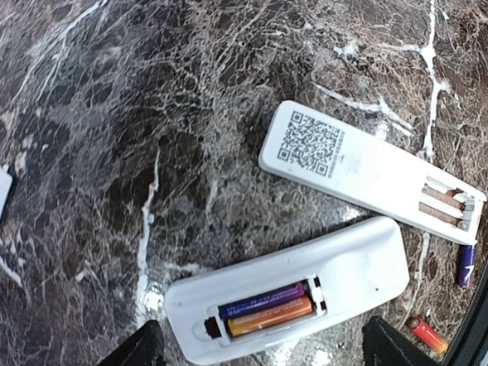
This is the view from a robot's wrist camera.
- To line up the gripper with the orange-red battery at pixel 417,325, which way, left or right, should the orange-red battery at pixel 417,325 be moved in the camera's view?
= left
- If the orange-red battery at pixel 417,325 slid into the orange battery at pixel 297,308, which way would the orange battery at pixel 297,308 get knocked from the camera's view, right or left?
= left
